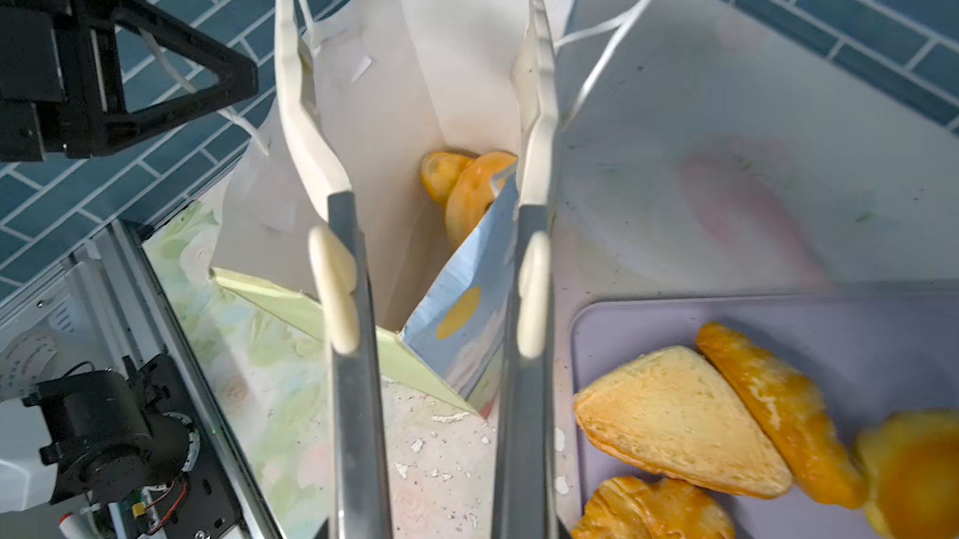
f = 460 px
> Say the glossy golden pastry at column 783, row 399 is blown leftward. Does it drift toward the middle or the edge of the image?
the middle
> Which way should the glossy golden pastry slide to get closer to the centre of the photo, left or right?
left
